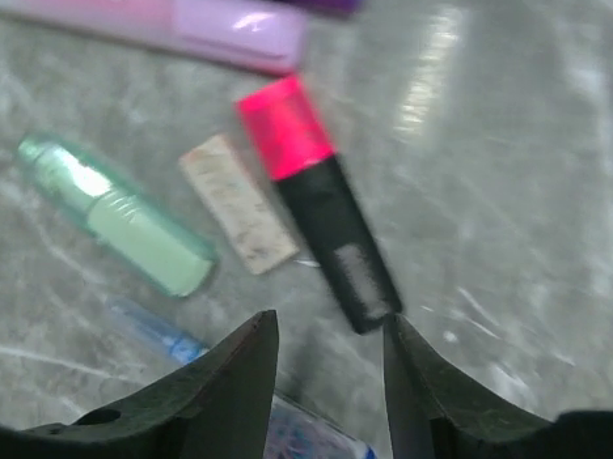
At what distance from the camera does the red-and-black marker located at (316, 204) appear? 7.8 inches
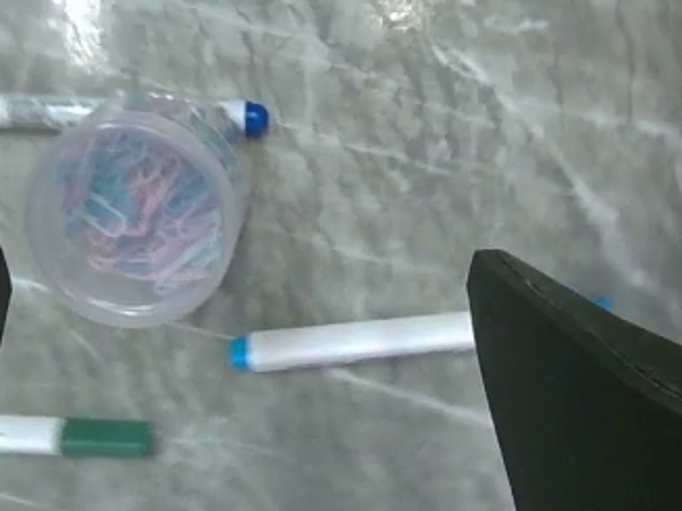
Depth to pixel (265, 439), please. 11.1 inches
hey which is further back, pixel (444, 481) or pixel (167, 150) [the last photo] pixel (444, 481)
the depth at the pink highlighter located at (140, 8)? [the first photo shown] 7.4 inches
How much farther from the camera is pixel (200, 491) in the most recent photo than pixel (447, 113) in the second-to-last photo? 3.1 inches
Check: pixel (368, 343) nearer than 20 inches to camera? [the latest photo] yep
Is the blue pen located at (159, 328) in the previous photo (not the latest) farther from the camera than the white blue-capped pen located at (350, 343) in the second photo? nope
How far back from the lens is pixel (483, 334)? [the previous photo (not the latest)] 8.7 inches
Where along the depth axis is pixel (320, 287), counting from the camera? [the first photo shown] 8.7 inches
